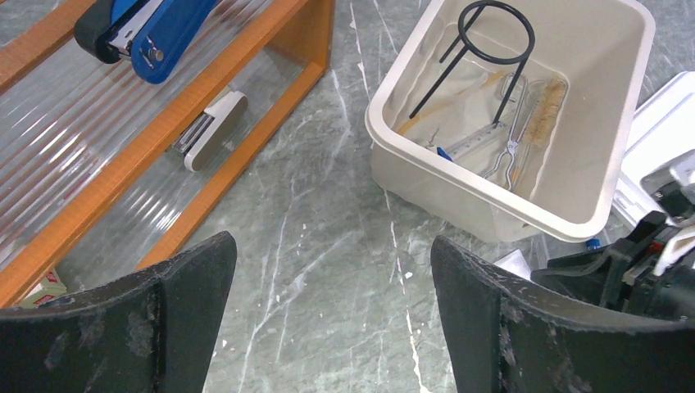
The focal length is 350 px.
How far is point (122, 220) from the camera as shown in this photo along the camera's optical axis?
378 mm

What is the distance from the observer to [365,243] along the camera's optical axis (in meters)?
0.402

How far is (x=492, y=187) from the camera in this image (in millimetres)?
279

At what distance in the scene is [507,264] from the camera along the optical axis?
0.411 m

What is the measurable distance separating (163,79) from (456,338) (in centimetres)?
26.8

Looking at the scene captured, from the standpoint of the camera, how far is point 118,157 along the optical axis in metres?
0.243

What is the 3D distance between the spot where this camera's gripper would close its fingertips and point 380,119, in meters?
0.166

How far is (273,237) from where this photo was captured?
1.293ft

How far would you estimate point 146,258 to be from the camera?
0.353 meters

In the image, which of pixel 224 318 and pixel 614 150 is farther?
pixel 224 318

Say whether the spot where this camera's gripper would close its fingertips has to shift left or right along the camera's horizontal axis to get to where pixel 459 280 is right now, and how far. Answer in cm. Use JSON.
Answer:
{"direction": "right", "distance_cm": 4.2}

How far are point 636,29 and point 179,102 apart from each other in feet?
1.494

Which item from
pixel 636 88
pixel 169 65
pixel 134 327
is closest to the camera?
pixel 134 327

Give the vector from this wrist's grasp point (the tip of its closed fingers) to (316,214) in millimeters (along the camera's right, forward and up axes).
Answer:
(-28, 258, -1)

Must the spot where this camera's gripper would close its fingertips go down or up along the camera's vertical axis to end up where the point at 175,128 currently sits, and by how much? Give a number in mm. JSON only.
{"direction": "up", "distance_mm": 69}

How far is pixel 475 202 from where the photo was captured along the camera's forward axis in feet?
1.033

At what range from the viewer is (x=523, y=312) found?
0.072m

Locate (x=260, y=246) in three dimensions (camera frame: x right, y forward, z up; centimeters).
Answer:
(-9.5, 38.9, -5.3)

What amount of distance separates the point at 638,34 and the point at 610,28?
1.26 inches

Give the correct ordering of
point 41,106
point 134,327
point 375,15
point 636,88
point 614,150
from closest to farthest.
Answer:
1. point 134,327
2. point 614,150
3. point 636,88
4. point 41,106
5. point 375,15

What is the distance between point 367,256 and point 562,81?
0.332m

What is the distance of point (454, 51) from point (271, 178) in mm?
313

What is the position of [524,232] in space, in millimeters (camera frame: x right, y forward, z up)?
(166, 327, -32)

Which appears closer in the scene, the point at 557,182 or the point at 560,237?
the point at 560,237

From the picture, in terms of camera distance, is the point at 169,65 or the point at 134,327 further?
the point at 169,65

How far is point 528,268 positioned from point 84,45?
0.474 m

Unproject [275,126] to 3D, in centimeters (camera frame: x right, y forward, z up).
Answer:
(-8.3, 41.4, 8.5)
